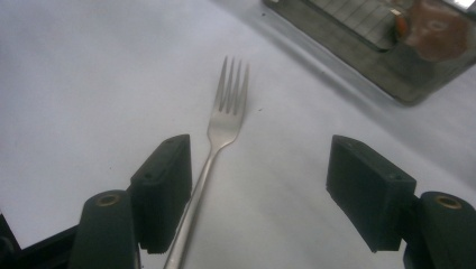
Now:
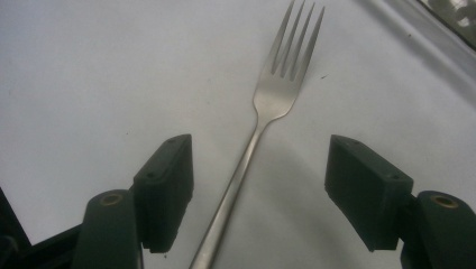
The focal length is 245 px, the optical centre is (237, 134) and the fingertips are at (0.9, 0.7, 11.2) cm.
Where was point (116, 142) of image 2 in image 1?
[101, 176]
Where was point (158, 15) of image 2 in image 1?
[132, 72]
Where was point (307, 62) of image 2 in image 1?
[244, 101]
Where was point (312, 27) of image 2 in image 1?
[242, 77]
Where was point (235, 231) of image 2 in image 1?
[198, 241]
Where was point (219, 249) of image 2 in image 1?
[185, 256]
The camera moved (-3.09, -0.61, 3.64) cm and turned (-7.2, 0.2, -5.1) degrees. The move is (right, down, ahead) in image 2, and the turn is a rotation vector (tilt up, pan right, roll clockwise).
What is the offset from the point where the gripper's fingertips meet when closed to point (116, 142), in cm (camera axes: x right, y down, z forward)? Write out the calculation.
Same point in image 1: (101, 176)
Lens distortion: small
With the camera's turn undone = (101, 176) rotated by (7.2, -0.2, 5.1) degrees = (99, 133)
Parallax in x = 99 - 116 = -17 px
Pixels from centre = 99 - 237 = -138 px
Depth = (focal length · move right - pixels from centre · move ahead) / parallax = (245 · (-3.09) - (-138) · 3.64) / (-17) = (-757.05 - (-502.32)) / (-17) = -254.73 / (-17) = 15.0 cm
Right of the camera = (x - centre x) · depth / focal length = (116 - 237) · 15.0 / 245 = -7.4 cm
Down from the camera = (y - centre y) · depth / focal length = (142 - 134) · 15.0 / 245 = 0.5 cm
Offset = (right, down, depth) - fingertips = (-7.4, 0.5, 15.0) - (0.9, 0.7, 11.2) = (-8.3, -0.2, 3.8) cm
Between the fingers? no
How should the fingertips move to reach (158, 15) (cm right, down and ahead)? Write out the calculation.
Same point in image 1: (132, 72)
Lens distortion: small
With the camera's turn undone = (132, 72) rotated by (7.2, -0.2, 5.1) degrees = (134, 28)
Parallax in x = 134 - 158 = -24 px
Pixels from centre = 134 - 237 = -103 px
Depth = (focal length · move right - pixels from centre · move ahead) / parallax = (245 · (-3.09) - (-103) · 3.64) / (-24) = (-757.05 - (-374.92)) / (-24) = -382.13 / (-24) = 15.9 cm
Right of the camera = (x - centre x) · depth / focal length = (158 - 237) · 15.9 / 245 = -5.1 cm
Down from the camera = (y - centre y) · depth / focal length = (15 - 134) · 15.9 / 245 = -7.7 cm
Offset = (right, down, depth) - fingertips = (-5.1, -7.7, 15.9) - (0.9, 0.7, 11.2) = (-6.0, -8.4, 4.7) cm
Between the fingers? no
